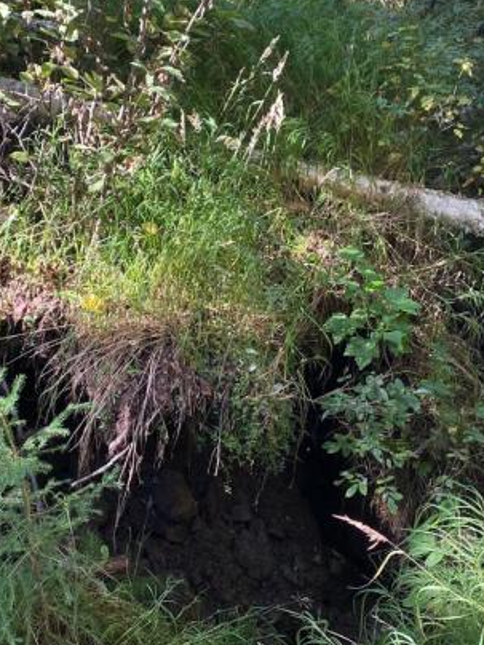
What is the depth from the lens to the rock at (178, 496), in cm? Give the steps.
Edge pixels: (175, 470), (175, 523)
Physical size across the line of sight ≈ 19.7 cm
Apparent size = 523 − 470 = 53 px
Focal length ≈ 880 px
Depth = focal length × physical size ÷ apparent size = 880 × 19.7 ÷ 53 = 327.1 cm
